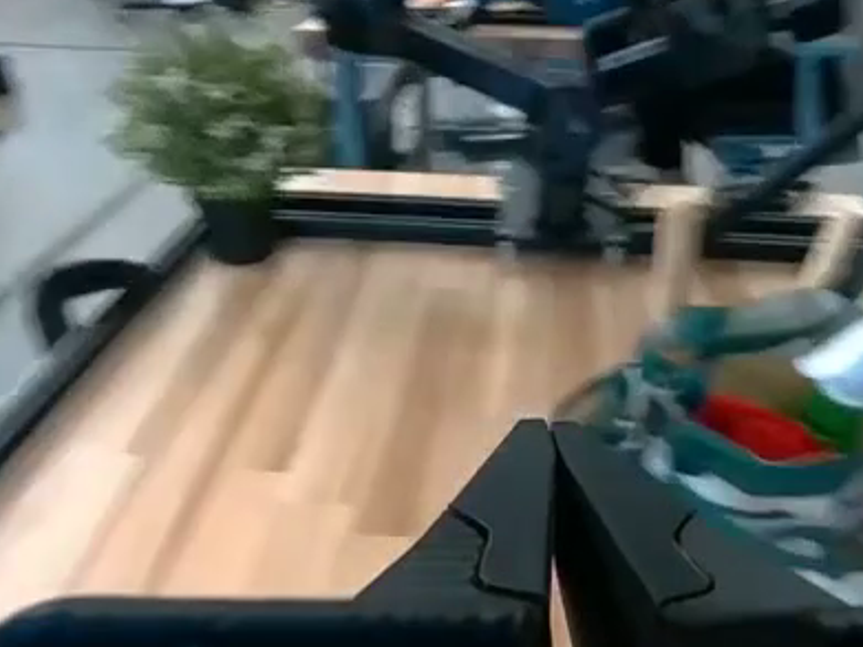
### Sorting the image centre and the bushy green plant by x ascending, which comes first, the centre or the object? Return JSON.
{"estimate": "the object"}

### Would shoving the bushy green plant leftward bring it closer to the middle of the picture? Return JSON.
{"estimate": "no"}

